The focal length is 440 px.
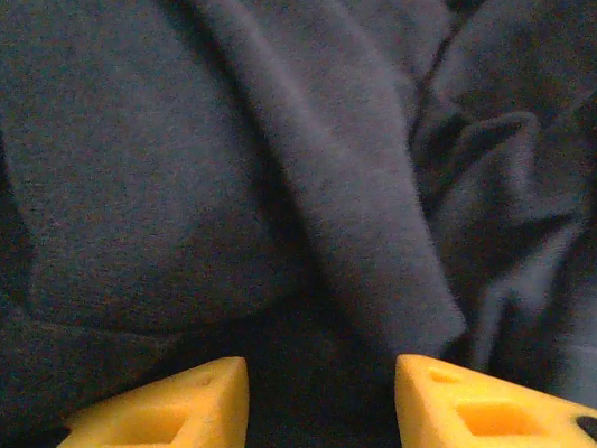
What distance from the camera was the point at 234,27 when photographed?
0.089 meters

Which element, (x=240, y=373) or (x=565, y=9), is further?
(x=565, y=9)

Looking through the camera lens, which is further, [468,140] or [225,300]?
[468,140]

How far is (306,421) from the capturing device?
9.8cm

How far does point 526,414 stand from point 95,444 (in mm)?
64

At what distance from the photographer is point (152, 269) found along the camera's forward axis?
0.075 metres

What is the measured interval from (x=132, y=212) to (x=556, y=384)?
9.7 centimetres

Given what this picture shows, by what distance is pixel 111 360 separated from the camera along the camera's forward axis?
69 millimetres

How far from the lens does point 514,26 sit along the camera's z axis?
0.541ft

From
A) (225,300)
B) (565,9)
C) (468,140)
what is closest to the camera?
(225,300)

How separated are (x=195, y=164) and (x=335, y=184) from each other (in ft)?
0.093

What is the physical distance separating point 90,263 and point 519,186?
0.106m

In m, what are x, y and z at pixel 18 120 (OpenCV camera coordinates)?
(-0.043, -0.016, 0.068)

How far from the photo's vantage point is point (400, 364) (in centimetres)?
8.7

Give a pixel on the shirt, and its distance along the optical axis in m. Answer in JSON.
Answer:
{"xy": [288, 148], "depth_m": 0.089}

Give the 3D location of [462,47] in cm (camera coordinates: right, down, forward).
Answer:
(6.1, -6.5, 15.7)

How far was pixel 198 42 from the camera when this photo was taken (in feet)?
0.299

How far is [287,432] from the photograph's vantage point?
0.096 m
